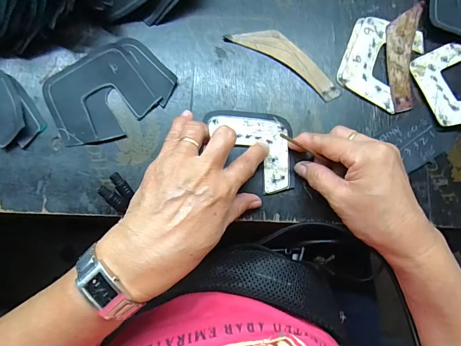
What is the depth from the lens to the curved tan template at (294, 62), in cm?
34.4
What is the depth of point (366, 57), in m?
0.354
